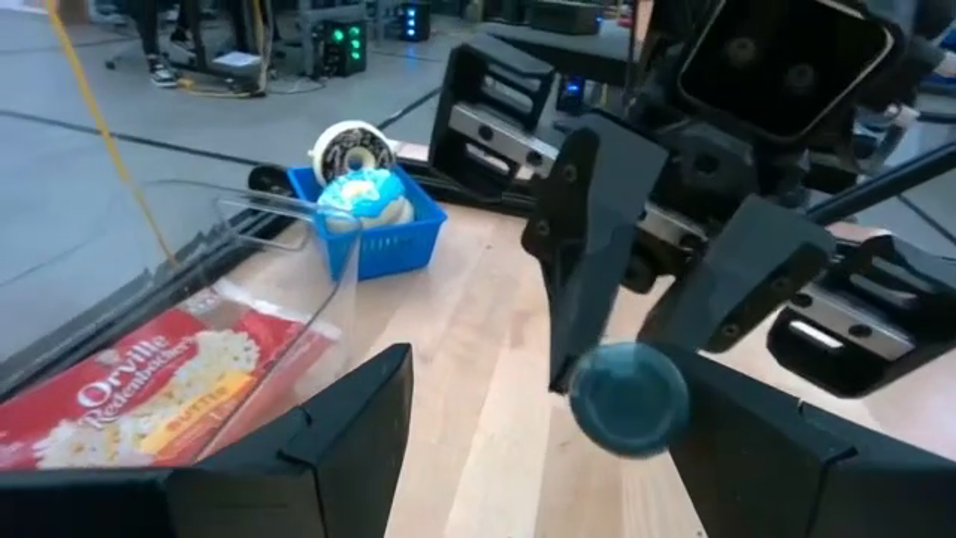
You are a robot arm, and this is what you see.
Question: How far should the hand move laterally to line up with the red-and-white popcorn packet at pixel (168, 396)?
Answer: With respect to the gripper tips, the lateral displacement of the red-and-white popcorn packet at pixel (168, 396) is 177 mm left.

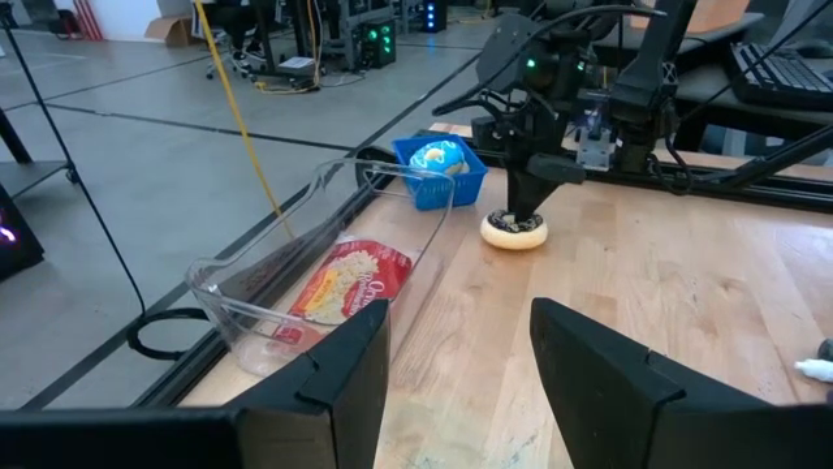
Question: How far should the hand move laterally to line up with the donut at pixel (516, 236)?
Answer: With respect to the gripper tips, the lateral displacement of the donut at pixel (516, 236) is 105 mm right.

